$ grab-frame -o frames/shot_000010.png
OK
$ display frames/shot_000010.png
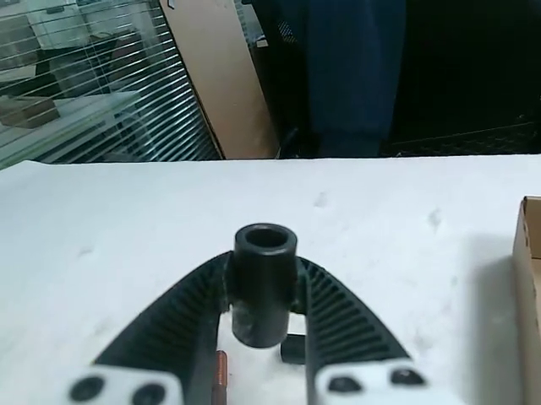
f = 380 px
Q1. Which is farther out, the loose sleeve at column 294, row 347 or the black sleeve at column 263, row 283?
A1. Looks like the loose sleeve.

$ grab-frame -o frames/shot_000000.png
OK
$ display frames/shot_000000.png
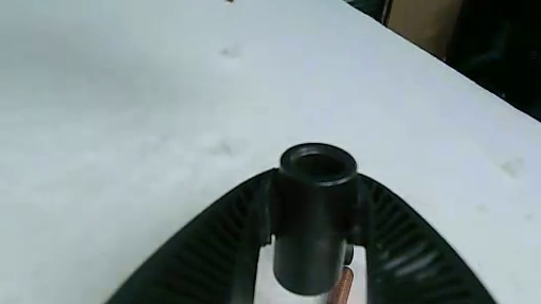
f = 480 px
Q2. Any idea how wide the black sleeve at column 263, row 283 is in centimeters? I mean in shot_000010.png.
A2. 2.3 centimeters wide.

